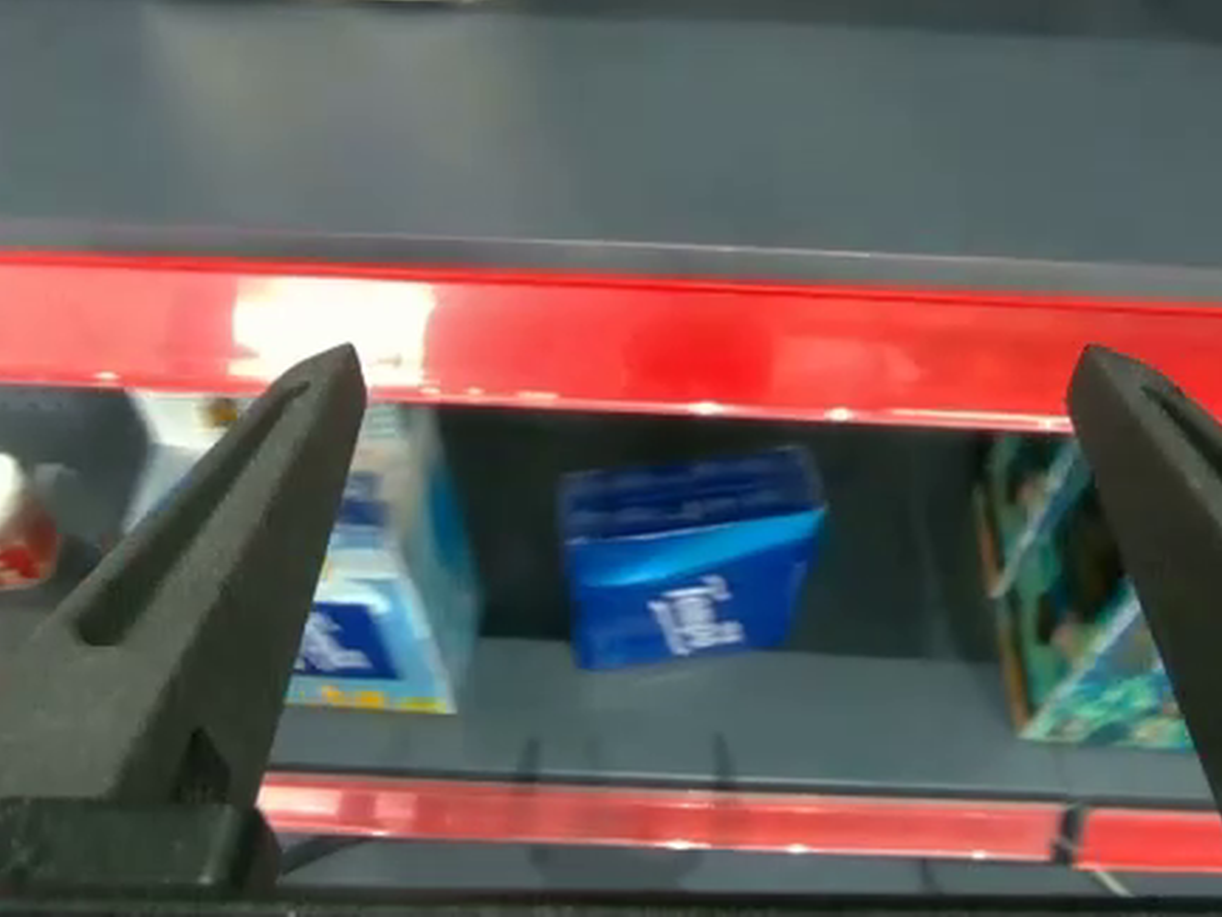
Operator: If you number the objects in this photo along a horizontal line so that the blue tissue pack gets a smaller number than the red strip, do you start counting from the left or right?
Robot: left
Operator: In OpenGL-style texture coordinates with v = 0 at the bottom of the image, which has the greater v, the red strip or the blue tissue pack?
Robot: the blue tissue pack
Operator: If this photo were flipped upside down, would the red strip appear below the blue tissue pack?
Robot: no
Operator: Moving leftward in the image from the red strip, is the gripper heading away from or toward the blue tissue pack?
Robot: toward
